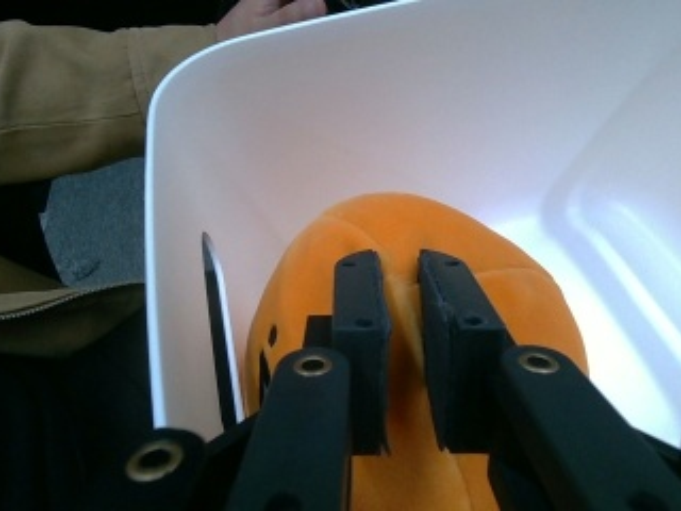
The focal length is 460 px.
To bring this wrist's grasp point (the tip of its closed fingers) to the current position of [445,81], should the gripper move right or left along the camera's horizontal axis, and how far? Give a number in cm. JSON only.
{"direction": "right", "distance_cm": 3.5}

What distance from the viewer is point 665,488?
4.7 centimetres

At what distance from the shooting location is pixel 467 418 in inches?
3.11

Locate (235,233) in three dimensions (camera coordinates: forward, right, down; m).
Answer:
(0.215, -0.048, -0.010)

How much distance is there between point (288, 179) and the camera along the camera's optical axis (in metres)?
0.224

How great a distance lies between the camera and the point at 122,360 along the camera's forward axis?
0.333 meters

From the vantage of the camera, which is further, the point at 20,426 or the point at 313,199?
the point at 20,426

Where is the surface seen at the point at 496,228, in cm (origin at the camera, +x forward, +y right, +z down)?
(28.8, 9.9, -1.7)

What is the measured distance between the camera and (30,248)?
15.70 inches

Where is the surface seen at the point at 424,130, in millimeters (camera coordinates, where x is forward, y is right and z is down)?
(225, 41, -61)

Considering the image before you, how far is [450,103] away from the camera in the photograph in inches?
8.52

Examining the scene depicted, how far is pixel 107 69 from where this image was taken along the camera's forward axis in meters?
0.313

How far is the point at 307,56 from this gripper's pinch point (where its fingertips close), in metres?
0.112

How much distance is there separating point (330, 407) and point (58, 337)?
1.042ft

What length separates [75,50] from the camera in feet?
1.019

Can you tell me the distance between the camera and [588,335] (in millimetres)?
246

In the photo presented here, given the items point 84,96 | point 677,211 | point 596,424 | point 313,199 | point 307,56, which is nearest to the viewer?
point 596,424

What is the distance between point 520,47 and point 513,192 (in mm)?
94

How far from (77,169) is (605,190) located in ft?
1.164

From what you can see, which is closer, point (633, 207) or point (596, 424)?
point (596, 424)

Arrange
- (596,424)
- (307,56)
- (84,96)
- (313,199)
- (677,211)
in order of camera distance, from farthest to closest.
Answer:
(84,96) > (677,211) > (313,199) > (307,56) > (596,424)

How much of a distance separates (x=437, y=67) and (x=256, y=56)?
0.078 meters

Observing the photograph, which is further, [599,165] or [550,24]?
[599,165]

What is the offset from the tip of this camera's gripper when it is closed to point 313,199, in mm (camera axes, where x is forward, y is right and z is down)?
(126, -26, -35)

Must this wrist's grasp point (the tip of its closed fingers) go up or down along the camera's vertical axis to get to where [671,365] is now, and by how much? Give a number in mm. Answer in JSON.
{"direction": "down", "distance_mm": 50}

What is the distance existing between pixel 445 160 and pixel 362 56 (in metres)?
0.078

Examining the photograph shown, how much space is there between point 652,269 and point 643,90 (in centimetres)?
10.3
